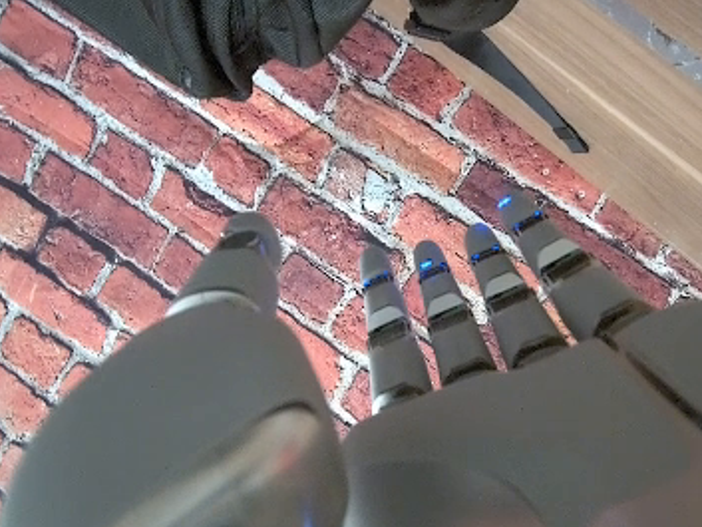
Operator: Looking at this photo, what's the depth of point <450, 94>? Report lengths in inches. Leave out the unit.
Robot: 20.6
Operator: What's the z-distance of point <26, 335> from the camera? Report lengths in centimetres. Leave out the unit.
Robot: 66.5
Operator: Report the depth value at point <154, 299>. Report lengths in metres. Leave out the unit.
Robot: 0.622
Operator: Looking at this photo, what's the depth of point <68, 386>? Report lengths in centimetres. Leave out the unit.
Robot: 65.1
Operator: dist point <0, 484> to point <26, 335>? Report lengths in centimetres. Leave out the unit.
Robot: 18.9
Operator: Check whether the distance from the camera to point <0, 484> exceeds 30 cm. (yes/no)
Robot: Yes.
